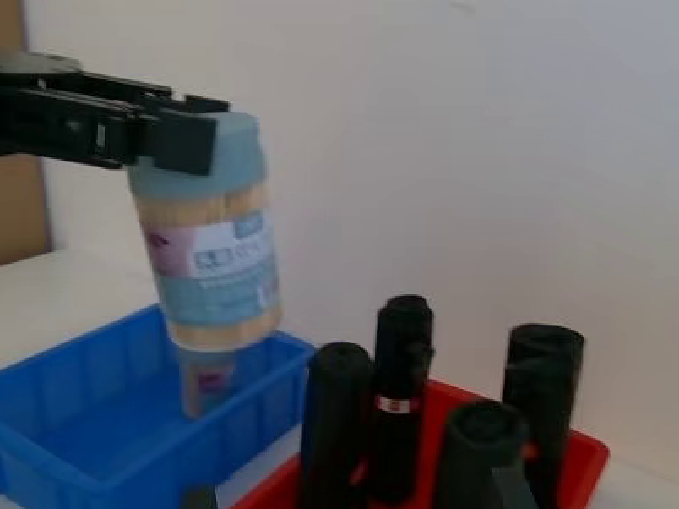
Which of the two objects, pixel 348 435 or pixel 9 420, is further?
pixel 9 420

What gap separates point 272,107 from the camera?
668 mm

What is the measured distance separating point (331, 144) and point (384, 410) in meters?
0.28

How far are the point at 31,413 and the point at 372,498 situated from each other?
0.923 feet

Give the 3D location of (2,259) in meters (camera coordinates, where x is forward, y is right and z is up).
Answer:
(0.895, -0.455, -0.007)

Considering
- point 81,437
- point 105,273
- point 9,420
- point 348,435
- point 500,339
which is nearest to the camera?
point 348,435

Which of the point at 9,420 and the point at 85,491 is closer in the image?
the point at 85,491

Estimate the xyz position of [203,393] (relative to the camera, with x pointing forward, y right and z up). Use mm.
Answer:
(561, -116, -118)

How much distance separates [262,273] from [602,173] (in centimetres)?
35.6

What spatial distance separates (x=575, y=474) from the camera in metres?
0.46

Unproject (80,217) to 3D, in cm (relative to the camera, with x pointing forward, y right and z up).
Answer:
(90.2, -35.1, 5.0)

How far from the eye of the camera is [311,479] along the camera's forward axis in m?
0.38

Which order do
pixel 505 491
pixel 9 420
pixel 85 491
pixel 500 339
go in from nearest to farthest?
pixel 505 491, pixel 85 491, pixel 9 420, pixel 500 339

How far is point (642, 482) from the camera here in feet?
1.77

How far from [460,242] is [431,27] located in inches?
7.20

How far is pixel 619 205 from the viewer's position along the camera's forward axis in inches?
20.07

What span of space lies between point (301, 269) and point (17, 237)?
44.7 centimetres

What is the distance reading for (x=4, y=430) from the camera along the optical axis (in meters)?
0.43

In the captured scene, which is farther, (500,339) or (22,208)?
(22,208)

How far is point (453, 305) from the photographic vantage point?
2.029 feet

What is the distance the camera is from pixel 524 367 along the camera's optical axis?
39.7 cm

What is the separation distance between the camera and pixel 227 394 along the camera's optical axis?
57.4cm

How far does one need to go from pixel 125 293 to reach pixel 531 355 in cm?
55.9
